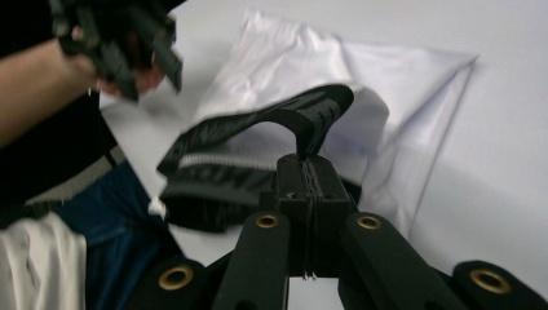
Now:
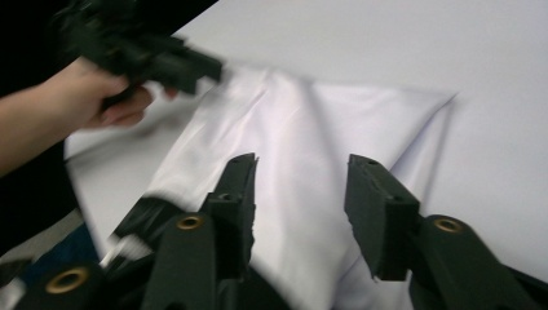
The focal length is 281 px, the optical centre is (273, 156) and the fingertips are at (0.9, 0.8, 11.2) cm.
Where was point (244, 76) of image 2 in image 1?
[277, 30]
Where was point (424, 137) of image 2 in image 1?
[445, 91]
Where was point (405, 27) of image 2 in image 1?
out of view
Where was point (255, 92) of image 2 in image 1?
[287, 45]
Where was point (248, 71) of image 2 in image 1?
[281, 26]
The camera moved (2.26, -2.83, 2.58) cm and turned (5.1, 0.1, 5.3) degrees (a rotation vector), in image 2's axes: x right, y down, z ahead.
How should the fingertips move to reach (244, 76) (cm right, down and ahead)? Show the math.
Same point in image 1: (277, 30)
Lens distortion: small
Without the rotation = (277, 30) rotated by (-5.1, -0.1, -5.3) degrees = (266, 59)
Parallax in x = 266 - 244 = 22 px
Pixels from centre = 266 - 273 = -7 px
Depth = (focal length * move right - pixels from centre * move ahead) / parallax = (281 * 2.26 - (-7) * 2.58) / 22 = (635.06 - (-18.06)) / 22 = 653.12 / 22 = 29.7 cm
Right of the camera = (x - centre x) * depth / focal length = (244 - 273) * 29.7 / 281 = -3.1 cm
Down from the camera = (y - centre y) * depth / focal length = (76 - 156) * 29.7 / 281 = -8.5 cm
From the fingertips = (right, down, depth) - fingertips = (-3.1, -8.5, 29.7) - (0.9, 0.8, 11.2) = (-4.0, -9.3, 18.5) cm
Would closing now pinch that exact spot? no
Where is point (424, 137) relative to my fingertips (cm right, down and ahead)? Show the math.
Same point in image 1: (445, 91)
Lens distortion: small
Without the rotation = (445, 91) rotated by (-5.1, -0.1, -5.3) degrees = (436, 102)
Parallax in y = 102 - 137 = -35 px
Pixels from centre = 102 - 156 = -54 px
Depth = (focal length * move down - pixels from centre * move ahead) / parallax = (281 * (-2.83) - (-54) * 2.58) / (-35) = (-795.23 - (-139.32)) / (-35) = -655.91 / (-35) = 18.7 cm
Right of the camera = (x - centre x) * depth / focal length = (424 - 273) * 18.7 / 281 = 10.0 cm
Down from the camera = (y - centre y) * depth / focal length = (137 - 156) * 18.7 / 281 = -1.3 cm
From the fingertips = (right, down, depth) - fingertips = (10.0, -1.3, 18.7) - (0.9, 0.8, 11.2) = (9.1, -2.1, 7.5) cm
Would closing now pinch that exact spot? no
